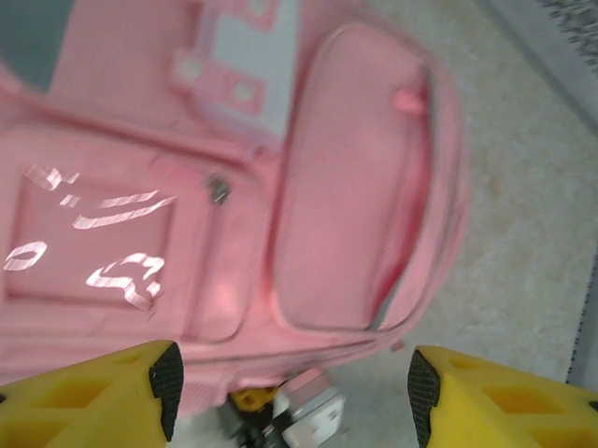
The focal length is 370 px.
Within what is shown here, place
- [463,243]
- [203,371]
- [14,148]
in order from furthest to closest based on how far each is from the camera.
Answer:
1. [463,243]
2. [203,371]
3. [14,148]

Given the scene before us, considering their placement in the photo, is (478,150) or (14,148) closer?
(14,148)

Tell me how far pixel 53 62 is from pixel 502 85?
1.906 ft

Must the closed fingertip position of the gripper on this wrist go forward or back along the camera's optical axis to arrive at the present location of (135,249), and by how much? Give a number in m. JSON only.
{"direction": "forward", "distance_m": 0.114}

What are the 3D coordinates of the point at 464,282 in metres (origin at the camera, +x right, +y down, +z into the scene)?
(0.244, 0.078, 0.518)

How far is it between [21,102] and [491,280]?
58.5 centimetres

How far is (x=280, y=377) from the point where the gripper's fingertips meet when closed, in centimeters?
20.2

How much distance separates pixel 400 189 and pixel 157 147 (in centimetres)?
17.4

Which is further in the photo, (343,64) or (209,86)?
(343,64)

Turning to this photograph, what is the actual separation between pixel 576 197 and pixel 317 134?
63.7 centimetres

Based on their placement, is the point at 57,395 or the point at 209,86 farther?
the point at 209,86

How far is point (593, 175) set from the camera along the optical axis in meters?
0.68

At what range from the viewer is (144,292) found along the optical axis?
0.21m

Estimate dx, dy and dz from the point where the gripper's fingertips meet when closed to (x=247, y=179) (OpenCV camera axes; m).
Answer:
(-0.029, -0.063, 0.131)

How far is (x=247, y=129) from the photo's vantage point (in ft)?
0.74

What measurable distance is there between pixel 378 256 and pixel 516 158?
1.398ft

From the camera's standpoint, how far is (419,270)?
0.949ft

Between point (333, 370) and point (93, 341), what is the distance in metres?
0.28

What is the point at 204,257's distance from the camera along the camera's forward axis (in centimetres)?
22.2

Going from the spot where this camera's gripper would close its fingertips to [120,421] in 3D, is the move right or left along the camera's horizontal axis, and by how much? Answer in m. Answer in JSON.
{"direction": "left", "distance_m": 0.031}

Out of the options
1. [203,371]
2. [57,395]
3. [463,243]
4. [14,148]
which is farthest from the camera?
[463,243]

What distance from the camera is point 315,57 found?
0.26 metres

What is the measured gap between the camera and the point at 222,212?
0.719ft

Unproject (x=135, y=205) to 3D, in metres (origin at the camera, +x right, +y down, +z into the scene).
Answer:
(-0.089, -0.012, 0.206)

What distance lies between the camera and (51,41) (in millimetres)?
196

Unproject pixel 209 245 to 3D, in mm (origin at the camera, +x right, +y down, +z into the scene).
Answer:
(-50, 11, 221)

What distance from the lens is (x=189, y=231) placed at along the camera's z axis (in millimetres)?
216
